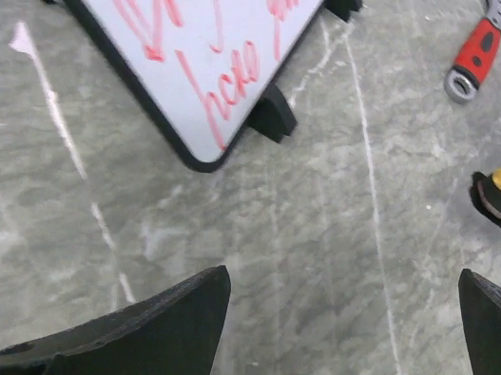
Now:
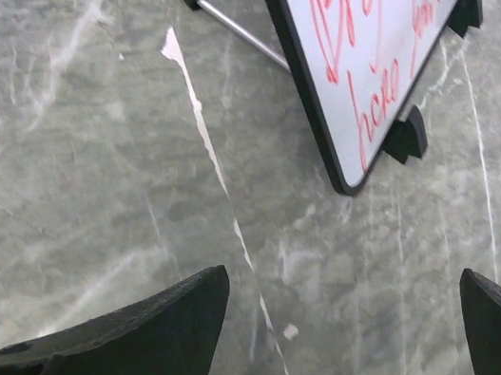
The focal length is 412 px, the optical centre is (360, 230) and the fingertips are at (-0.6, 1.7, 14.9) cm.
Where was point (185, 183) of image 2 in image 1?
[38, 170]
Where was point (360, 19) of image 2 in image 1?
[186, 1]
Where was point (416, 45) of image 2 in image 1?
[279, 28]
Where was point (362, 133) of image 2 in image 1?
[212, 112]
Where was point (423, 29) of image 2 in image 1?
[286, 13]
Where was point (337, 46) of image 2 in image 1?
[156, 25]
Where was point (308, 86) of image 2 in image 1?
[121, 65]
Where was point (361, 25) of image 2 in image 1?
[188, 6]
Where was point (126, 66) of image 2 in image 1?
out of view
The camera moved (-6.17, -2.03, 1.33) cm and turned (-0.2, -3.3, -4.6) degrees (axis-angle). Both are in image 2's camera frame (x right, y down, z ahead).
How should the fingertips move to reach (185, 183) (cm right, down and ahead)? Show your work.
Same point in image 1: (38, 170)
Lens distortion: small
Corrected for the turn = (38, 170) rotated by (0.2, 3.3, 4.6) degrees = (80, 147)
Disparity in x = 80 - 185 = -105 px
Pixels from centre = 80 - 360 = -280 px
Depth = (focal length · move right - pixels from centre · move ahead) / disparity = (412 · (-6.17) - (-280) · 1.33) / (-105) = (-2542.04 - (-372.4)) / (-105) = -2169.64 / (-105) = 20.7 cm
Right of the camera = (x - centre x) · depth / focal length = (185 - 360) · 20.7 / 412 = -8.8 cm
Down from the camera = (y - centre y) · depth / focal length = (183 - 230) · 20.7 / 412 = -2.4 cm
From the fingertips = (right, down, depth) - fingertips = (-8.8, -2.4, 20.7) - (-0.6, 1.7, 14.9) = (-8.2, -4.1, 5.8) cm
Between the fingers? no
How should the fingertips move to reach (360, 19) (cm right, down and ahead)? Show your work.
Same point in image 1: (186, 1)
Lens distortion: small
Corrected for the turn = (186, 1) rotated by (0.2, 3.3, 4.6) degrees = (231, -8)
Disparity in x = 231 - 360 = -129 px
Pixels from centre = 231 - 360 = -129 px
Depth = (focal length · move right - pixels from centre · move ahead) / disparity = (412 · (-6.17) - (-129) · 1.33) / (-129) = (-2542.04 - (-171.57)) / (-129) = -2370.47 / (-129) = 18.4 cm
Right of the camera = (x - centre x) · depth / focal length = (360 - 360) · 18.4 / 412 = 0.0 cm
Down from the camera = (y - centre y) · depth / focal length = (19 - 230) · 18.4 / 412 = -9.4 cm
From the fingertips = (right, down, depth) - fingertips = (0.0, -9.4, 18.4) - (-0.6, 1.7, 14.9) = (0.6, -11.1, 3.5) cm
Between the fingers? no
